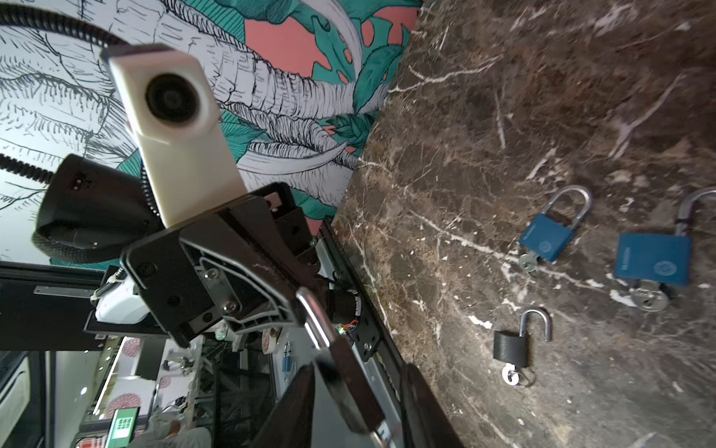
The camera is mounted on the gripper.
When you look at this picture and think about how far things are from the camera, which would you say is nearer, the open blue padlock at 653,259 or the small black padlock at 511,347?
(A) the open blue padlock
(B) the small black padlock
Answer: A
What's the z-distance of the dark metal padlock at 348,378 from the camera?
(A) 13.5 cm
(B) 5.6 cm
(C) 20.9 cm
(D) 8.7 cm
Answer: D
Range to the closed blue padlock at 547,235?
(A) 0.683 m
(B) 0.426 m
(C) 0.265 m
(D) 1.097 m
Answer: C
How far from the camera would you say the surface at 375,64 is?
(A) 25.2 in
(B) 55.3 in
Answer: A
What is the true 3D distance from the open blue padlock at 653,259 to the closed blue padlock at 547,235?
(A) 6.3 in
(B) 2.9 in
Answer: B
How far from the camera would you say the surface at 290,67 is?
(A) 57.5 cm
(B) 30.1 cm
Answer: A
